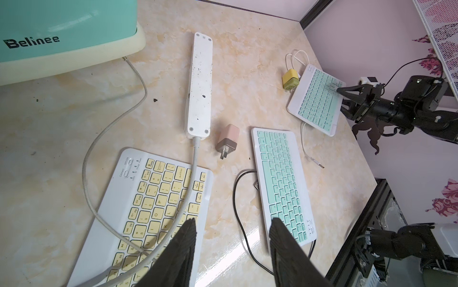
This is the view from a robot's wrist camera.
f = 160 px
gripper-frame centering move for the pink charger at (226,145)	left: 7 mm; down: 53 mm
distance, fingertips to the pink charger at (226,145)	196 mm
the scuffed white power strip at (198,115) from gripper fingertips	223 mm
